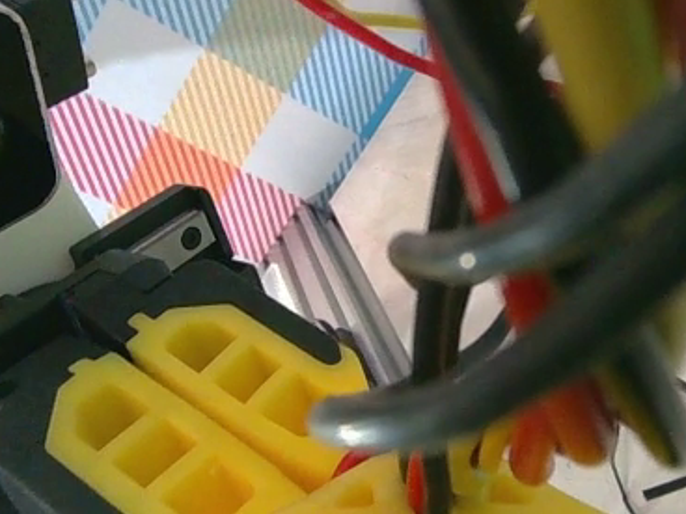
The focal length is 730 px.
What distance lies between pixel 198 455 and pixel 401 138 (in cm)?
54.4

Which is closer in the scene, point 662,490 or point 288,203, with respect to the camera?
point 662,490

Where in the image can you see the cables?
[582,58]

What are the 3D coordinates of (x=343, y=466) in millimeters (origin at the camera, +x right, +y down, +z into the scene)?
(0, 33, 117)

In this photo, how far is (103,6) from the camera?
0.630 m

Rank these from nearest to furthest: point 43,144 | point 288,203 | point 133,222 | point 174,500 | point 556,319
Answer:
point 556,319 < point 174,500 < point 43,144 < point 133,222 < point 288,203

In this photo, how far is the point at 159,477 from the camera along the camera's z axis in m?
0.116

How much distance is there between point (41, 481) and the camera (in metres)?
0.115

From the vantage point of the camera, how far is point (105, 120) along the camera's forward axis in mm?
677

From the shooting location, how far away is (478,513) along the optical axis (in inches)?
2.96

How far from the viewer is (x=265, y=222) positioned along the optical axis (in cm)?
76.8

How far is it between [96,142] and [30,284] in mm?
561

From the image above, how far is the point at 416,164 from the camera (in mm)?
600

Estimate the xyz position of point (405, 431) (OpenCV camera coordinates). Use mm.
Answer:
(5, 13, 54)

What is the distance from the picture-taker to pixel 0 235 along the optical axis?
5.69 inches

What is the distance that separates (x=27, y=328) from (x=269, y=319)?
0.146 ft

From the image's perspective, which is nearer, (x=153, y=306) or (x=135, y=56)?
(x=153, y=306)
